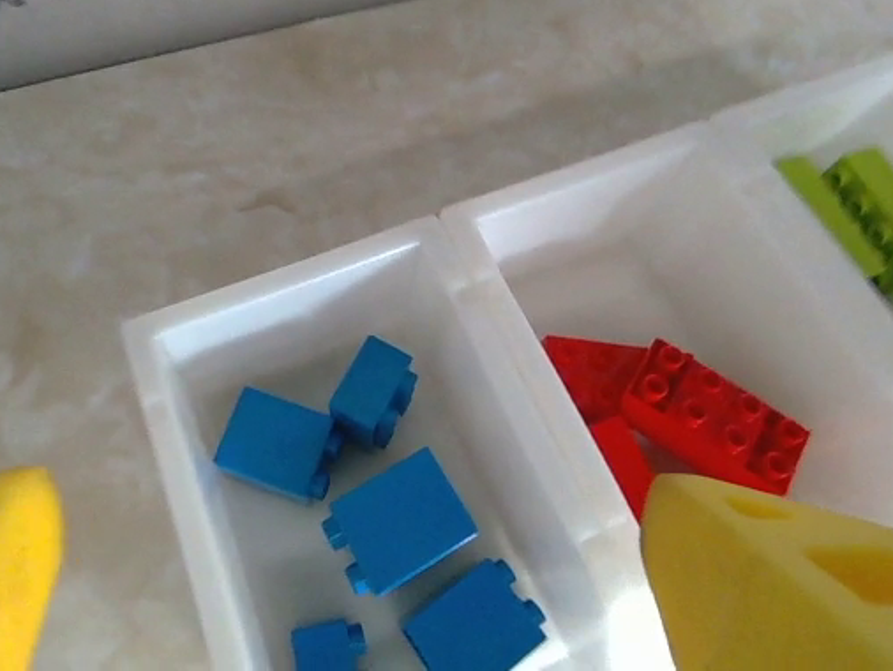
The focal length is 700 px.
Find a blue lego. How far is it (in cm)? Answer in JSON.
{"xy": [403, 520], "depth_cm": 25.2}
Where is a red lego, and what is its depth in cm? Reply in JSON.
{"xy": [694, 414], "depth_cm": 26.1}
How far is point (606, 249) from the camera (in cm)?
33.2
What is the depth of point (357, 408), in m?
0.257
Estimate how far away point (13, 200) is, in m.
0.352
